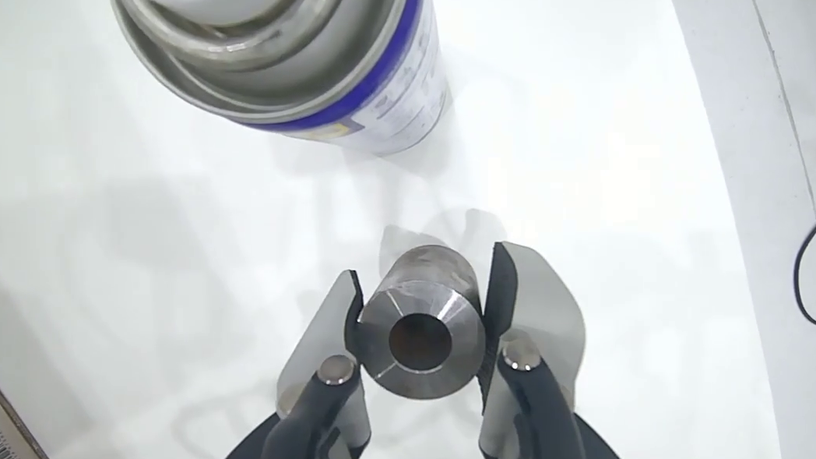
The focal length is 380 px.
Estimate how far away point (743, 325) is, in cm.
15.1
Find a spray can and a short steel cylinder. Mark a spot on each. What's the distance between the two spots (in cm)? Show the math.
Spray can: at (279, 1), depth ~ 4.1 cm
Short steel cylinder: at (422, 344), depth ~ 10.3 cm
Difference in the image plane ~ 5.4 cm
Depth difference = 10.3 - 4.1 = 6.2 cm
Straight-line distance = sqrt(difference in the image plane**2 + depth difference**2) = sqrt(5.4**2 + 6.2**2) = 8.2 cm
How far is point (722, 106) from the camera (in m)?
0.556
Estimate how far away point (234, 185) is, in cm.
14.7
